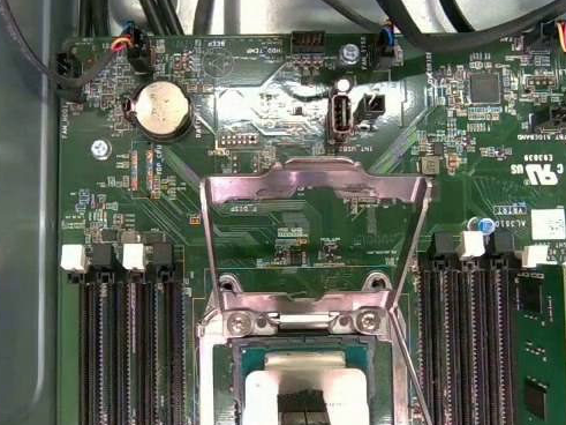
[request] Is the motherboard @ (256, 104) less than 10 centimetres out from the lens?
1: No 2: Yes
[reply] 1
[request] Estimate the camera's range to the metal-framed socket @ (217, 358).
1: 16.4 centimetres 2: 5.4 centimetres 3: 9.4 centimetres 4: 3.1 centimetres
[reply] 1
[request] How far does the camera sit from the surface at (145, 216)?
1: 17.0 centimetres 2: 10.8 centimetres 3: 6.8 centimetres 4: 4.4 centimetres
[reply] 1
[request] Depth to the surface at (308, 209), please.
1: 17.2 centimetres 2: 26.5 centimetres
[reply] 1
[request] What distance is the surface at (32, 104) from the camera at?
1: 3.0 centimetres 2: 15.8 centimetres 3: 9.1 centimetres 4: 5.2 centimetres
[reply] 2
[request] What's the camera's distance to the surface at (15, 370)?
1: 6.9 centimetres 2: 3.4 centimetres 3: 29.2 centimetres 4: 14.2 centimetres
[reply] 4
